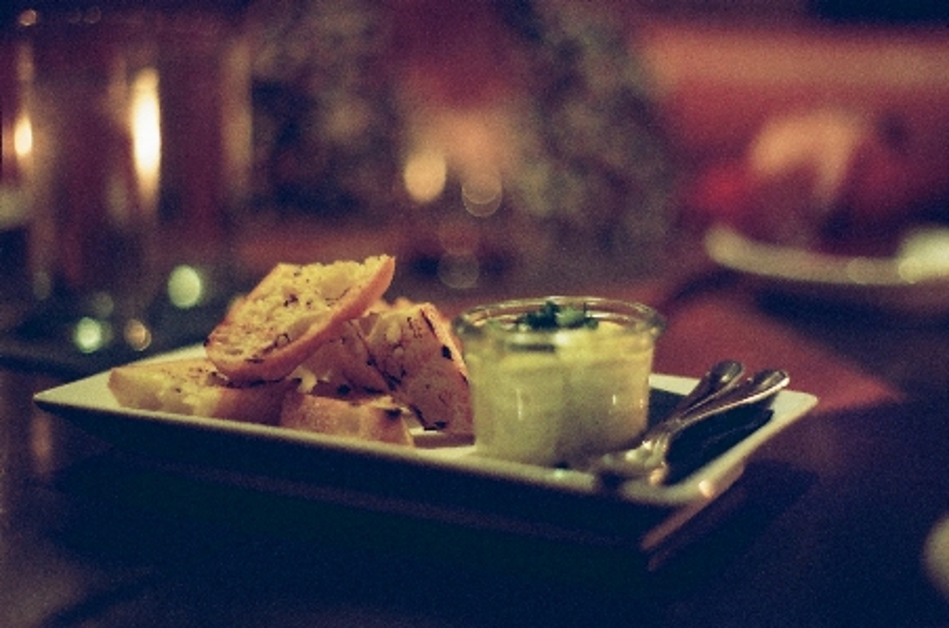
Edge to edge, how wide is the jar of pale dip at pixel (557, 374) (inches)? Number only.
2.7
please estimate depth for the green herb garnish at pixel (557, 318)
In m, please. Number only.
0.611
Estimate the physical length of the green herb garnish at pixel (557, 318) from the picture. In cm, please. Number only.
3.2
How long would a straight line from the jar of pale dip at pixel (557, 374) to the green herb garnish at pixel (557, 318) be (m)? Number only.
0.030
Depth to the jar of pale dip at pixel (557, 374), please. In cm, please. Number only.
59.0
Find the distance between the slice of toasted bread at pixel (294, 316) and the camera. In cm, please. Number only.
66.2
